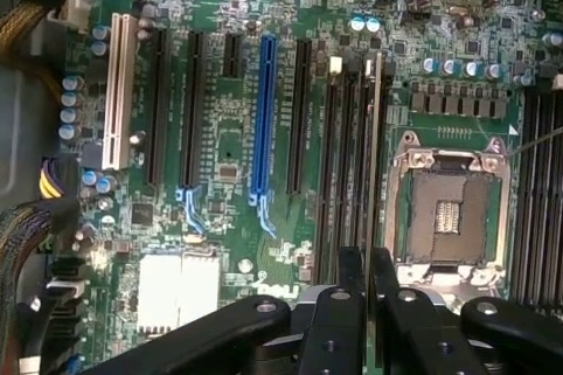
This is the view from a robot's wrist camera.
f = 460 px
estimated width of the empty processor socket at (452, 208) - 4.6 centimeters
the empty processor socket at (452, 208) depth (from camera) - 28.2 centimeters
